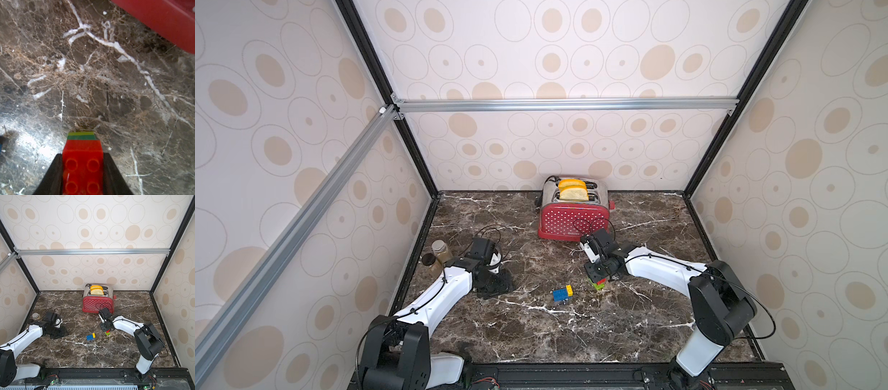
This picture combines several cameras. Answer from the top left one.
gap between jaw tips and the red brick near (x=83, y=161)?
0.013 meters
